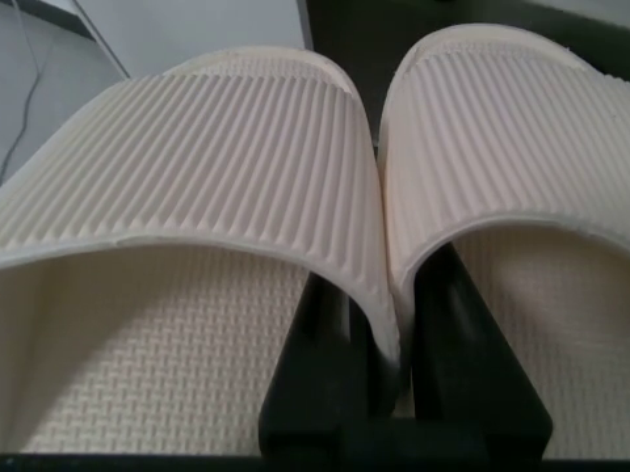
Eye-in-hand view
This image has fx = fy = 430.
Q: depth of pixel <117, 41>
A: It's about 0.474 m away.
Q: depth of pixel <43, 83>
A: It's about 1.186 m away.
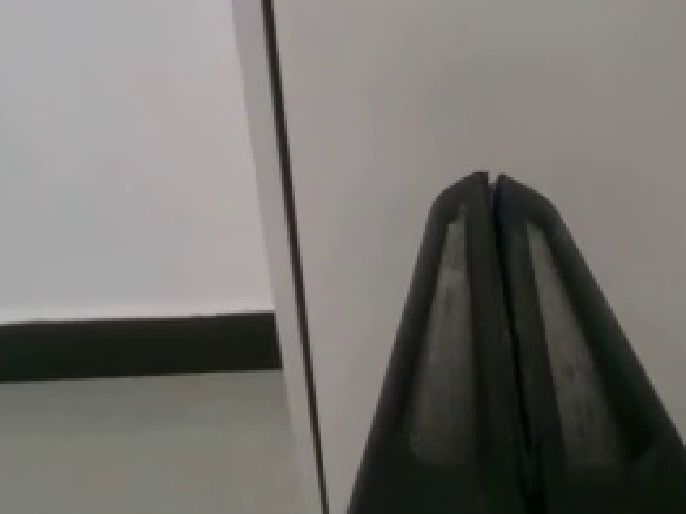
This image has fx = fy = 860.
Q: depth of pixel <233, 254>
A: It's about 0.784 m away.
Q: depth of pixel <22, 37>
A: It's about 0.642 m away.
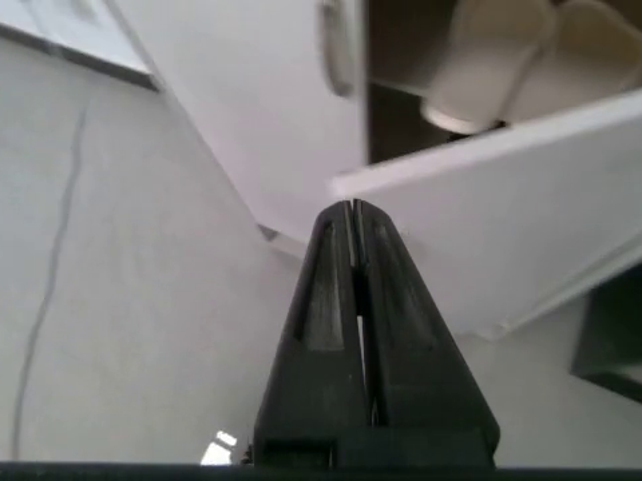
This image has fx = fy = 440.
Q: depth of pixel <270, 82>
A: It's about 0.451 m away.
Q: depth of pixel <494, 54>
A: It's about 0.460 m away.
